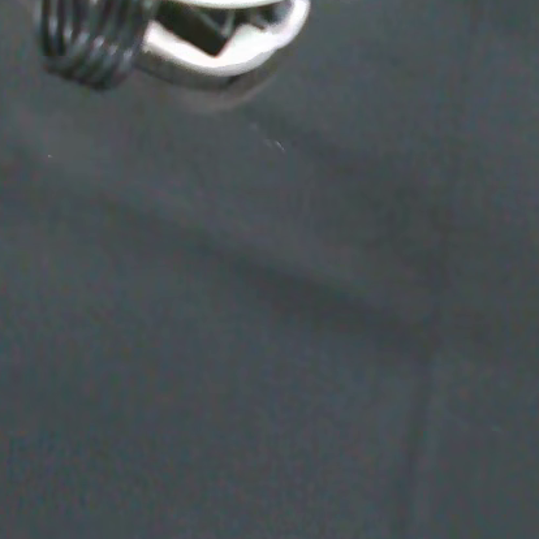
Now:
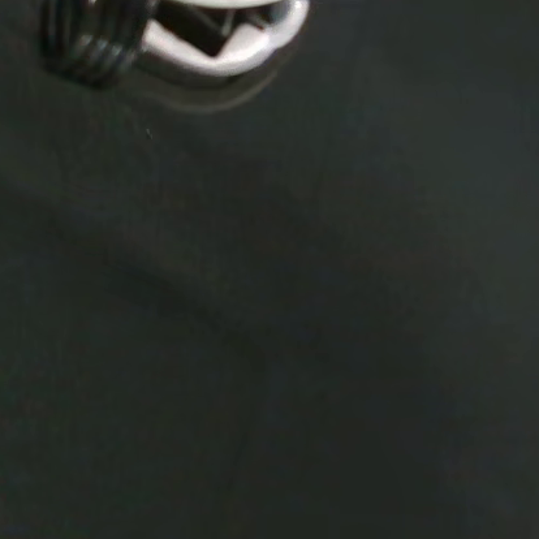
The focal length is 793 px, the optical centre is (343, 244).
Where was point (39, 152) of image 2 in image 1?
[181, 179]
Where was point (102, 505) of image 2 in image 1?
[288, 507]
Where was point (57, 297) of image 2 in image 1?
[217, 311]
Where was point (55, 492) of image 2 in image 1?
[242, 498]
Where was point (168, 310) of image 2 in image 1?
[322, 312]
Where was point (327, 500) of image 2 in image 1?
[516, 489]
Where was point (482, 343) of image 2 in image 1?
out of view
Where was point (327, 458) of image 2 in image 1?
[508, 446]
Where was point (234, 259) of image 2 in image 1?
[380, 256]
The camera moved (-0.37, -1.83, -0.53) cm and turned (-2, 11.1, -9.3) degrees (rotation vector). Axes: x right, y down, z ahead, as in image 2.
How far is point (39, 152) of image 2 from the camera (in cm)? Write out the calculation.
In image 1: (181, 179)
Lens distortion: small
Without the rotation = (181, 179) rotated by (2, -11.1, 9.3) degrees = (28, 106)
Parallax in y = 106 − 152 = -46 px
Pixels from centre = 106 − 244 = -138 px
Depth = (focal length × move down − pixels from centre × move ahead) / parallax = (793 × (-1.83) − (-138) × (-0.53)) / (-46) = (-1451.19 − 73.14) / (-46) = -1524.33 / (-46) = 33.1 cm
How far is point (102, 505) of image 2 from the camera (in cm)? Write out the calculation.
In image 1: (288, 507)
Lens distortion: small
Without the rotation = (288, 507) rotated by (2, -11.1, 9.3) degrees = (90, 461)
Parallax in y = 461 − 505 = -44 px
Pixels from centre = 461 − 244 = 217 px
Depth = (focal length × move down − pixels from centre × move ahead) / parallax = (793 × (-1.83) − 217 × (-0.53)) / (-44) = (-1451.19 − (-115.01)) / (-44) = -1336.18 / (-44) = 30.4 cm
